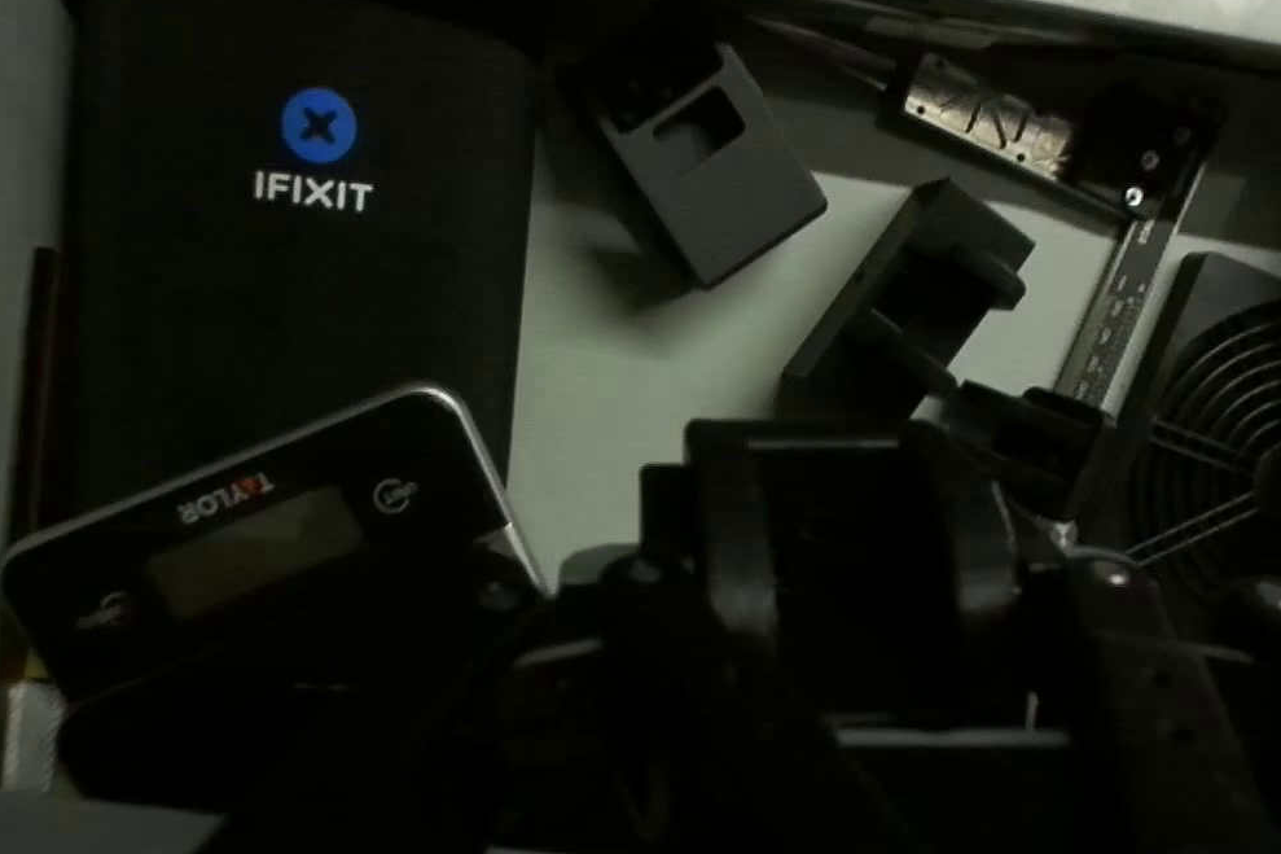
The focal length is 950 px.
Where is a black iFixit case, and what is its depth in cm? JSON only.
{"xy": [308, 311], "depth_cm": 28.9}
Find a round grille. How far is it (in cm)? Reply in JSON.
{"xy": [1222, 439], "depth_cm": 32.9}
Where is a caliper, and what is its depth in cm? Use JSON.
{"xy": [1118, 311], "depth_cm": 32.7}
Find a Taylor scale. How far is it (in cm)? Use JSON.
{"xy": [257, 543], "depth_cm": 28.7}
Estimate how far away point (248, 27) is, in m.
0.276
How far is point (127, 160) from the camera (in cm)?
28.1
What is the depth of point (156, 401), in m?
0.290
